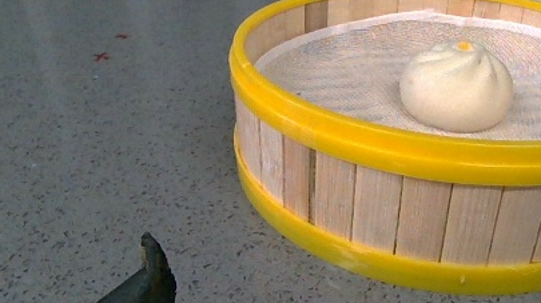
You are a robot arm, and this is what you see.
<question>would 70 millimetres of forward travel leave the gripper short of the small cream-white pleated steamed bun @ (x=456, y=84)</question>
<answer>Yep</answer>
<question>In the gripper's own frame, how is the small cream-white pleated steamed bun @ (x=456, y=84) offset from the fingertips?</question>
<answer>Right: 44 millimetres, then down: 24 millimetres, then forward: 160 millimetres</answer>
